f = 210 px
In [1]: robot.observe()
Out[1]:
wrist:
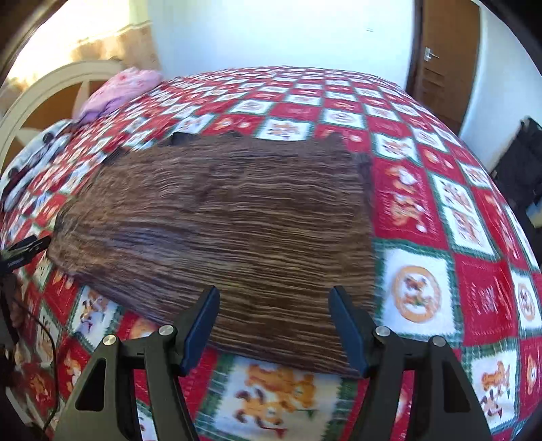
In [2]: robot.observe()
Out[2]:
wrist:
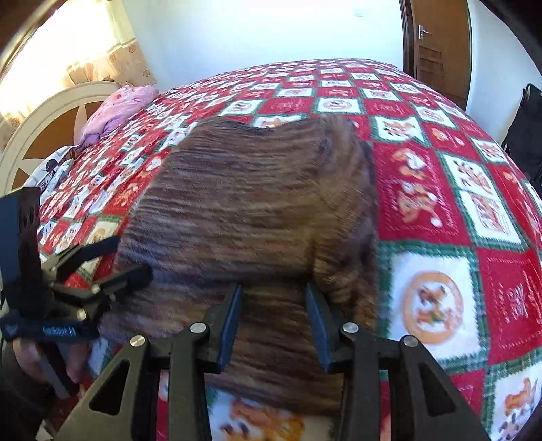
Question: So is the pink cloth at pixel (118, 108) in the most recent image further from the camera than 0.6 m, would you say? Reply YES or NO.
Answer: YES

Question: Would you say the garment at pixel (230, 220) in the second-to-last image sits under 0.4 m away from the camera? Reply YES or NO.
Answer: YES

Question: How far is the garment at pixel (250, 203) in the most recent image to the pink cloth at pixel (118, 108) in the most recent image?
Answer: I get 1.342 m.

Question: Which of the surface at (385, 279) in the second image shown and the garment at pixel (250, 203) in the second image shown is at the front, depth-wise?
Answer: The surface at (385, 279) in the second image shown is closest.

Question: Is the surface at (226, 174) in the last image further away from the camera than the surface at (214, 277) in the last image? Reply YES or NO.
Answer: YES

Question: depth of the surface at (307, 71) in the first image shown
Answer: Approximately 0.722 m.

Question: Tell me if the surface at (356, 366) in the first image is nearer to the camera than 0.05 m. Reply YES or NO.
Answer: NO

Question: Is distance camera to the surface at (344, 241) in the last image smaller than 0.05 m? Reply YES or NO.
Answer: NO

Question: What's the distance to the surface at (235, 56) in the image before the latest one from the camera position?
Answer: 1.504 m, roughly.

